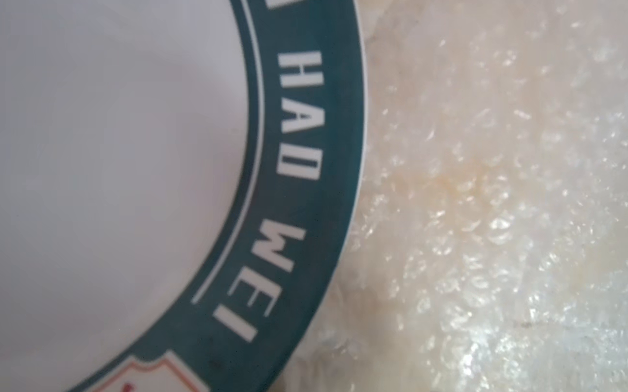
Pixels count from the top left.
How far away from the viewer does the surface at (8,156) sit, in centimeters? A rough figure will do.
8 centimeters
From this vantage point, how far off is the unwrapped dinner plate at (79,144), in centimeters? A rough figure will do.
9 centimeters
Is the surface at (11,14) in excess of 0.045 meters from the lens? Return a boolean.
true
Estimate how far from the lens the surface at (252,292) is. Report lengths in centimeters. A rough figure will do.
9 centimeters
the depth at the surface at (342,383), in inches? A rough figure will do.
4 inches
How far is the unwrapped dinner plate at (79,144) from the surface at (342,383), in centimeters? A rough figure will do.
10 centimeters
